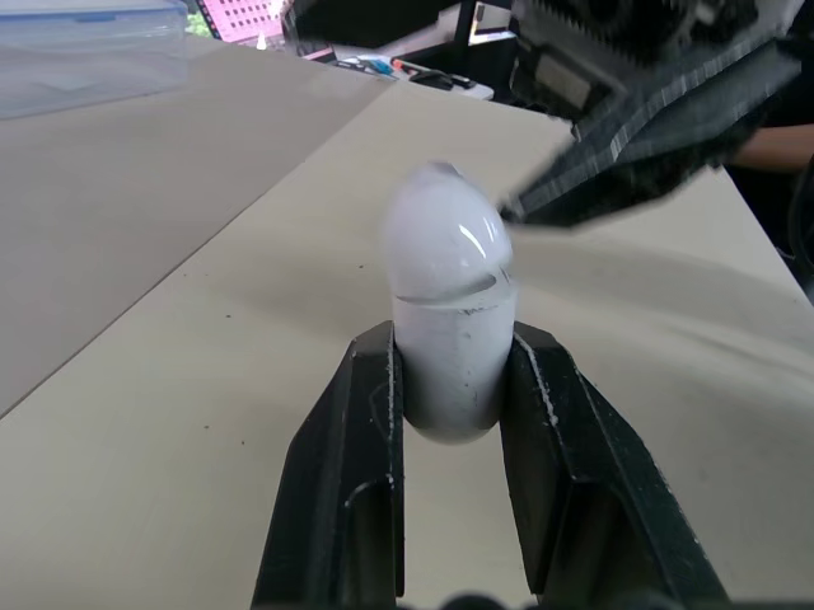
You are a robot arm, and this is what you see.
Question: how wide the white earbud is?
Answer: 1.9 centimeters.

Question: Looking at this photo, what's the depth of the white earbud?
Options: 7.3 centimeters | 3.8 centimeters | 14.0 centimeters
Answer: 7.3 centimeters

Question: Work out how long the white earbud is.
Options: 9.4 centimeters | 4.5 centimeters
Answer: 4.5 centimeters

